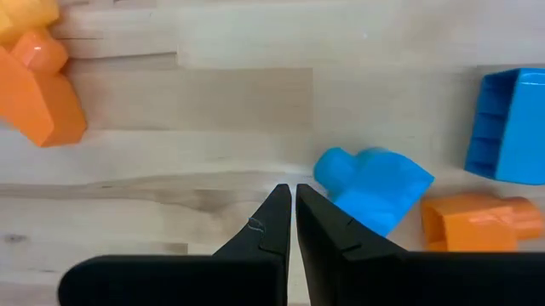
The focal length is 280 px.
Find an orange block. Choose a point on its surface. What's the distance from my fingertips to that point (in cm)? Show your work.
Where the fingertips would meet: at (298, 198), depth ~ 10.9 cm
Orange block: at (40, 109), depth ~ 18.4 cm
Forward = object depth - fingertip depth = 18.4 - 10.9 = 7.5 cm
Right of the fingertips ~ -16.6 cm
Down from the fingertips ~ -4.7 cm
Distance = sqrt(forward**2 + right**2 + down**2) = sqrt(7.5**2 + (-16.6)**2 + (-4.7)**2) = 18.8 cm
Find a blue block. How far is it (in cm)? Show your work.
Pixel: (375, 183)
Edges: (329, 150), (409, 209)
Size in the image = sqrt((409 - 329)**2 + (209 - 150)**2) = 99 px
Physical size ~ 6.0 cm
Depth = focal length * physical size / size in the image = 280 * 6.0 / 99 = 17.0 cm
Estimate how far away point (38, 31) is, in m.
0.189
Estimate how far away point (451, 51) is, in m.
0.178
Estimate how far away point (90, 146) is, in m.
0.217
